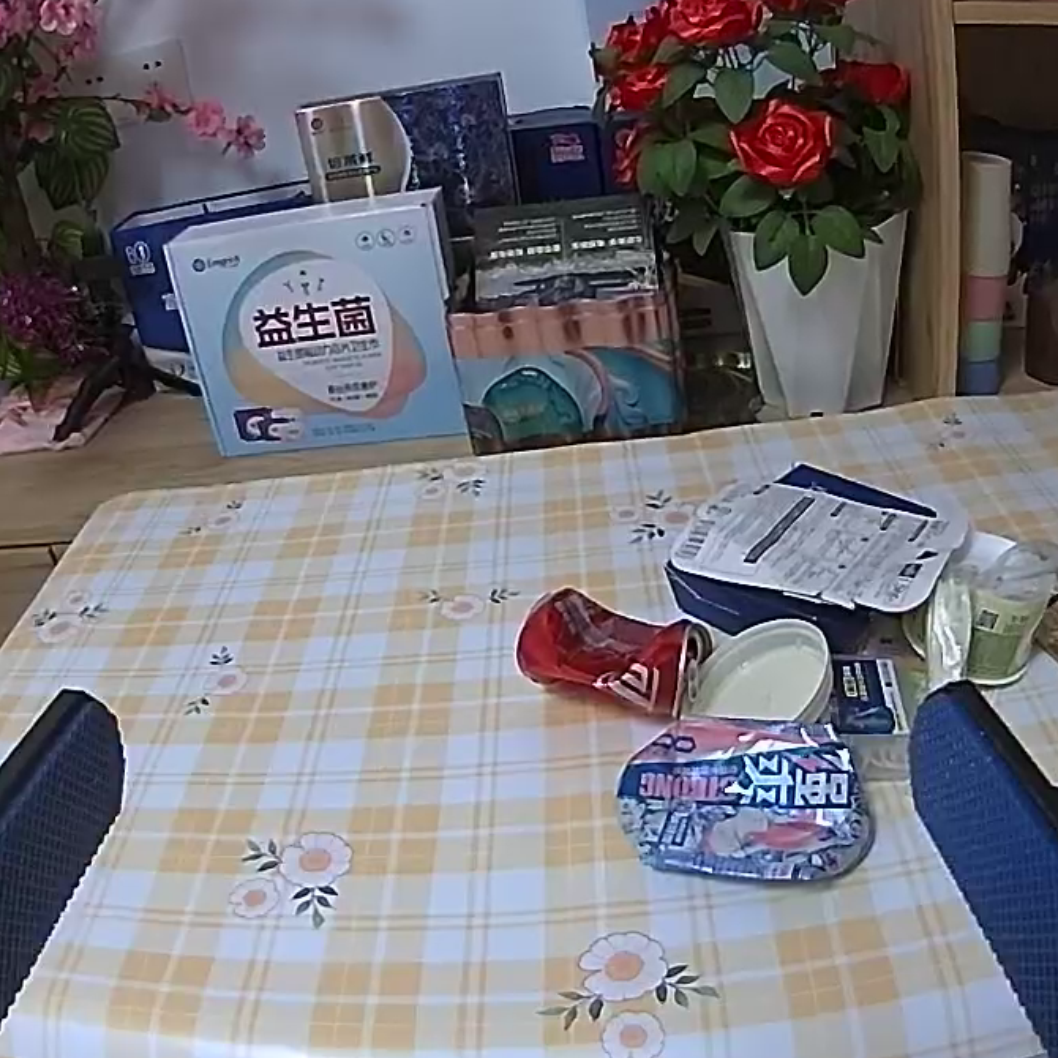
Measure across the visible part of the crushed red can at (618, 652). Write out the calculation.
True size ≈ 10.0 cm
Opposite edges: (523, 626), (693, 674)
Apparent size = √((693 − 523)² + (674 − 626)²) = 177 px
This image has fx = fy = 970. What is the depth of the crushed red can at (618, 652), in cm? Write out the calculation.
Depth = focal length × true size ÷ apparent size = 970 × 10.0 ÷ 177 = 54.8 cm
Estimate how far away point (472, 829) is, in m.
0.48
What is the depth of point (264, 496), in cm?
84.8
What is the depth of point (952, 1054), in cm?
31.5
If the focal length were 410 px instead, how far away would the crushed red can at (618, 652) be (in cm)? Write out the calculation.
Depth = focal length × true size ÷ apparent size = 410 × 10.0 ÷ 177 = 23.2 cm
